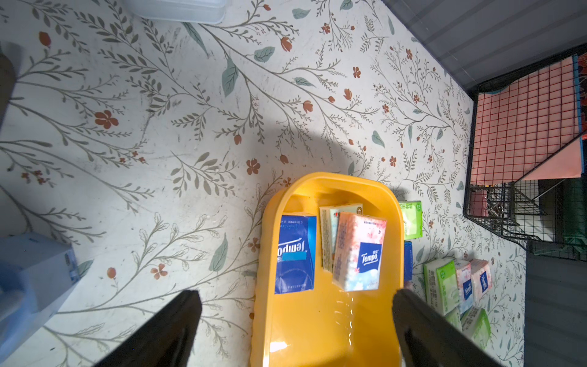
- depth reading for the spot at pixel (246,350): 0.209 metres
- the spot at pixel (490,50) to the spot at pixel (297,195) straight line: 0.486 metres
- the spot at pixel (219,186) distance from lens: 0.204 metres
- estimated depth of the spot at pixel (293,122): 0.248 metres
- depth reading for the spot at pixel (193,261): 0.190 metres
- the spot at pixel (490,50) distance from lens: 0.402 metres
